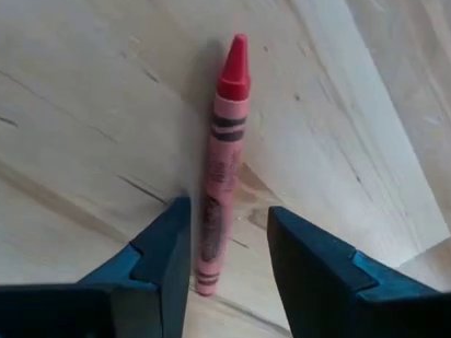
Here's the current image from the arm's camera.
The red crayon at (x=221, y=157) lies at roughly 94 millimeters from the camera.
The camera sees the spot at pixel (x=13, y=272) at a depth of 109 millimeters.
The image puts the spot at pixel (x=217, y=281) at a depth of 140 millimeters.
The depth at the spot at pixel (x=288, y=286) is 91 millimeters.
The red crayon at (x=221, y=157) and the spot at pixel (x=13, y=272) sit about 77 millimeters from each other.
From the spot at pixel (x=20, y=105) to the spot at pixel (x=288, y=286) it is 77 millimeters.
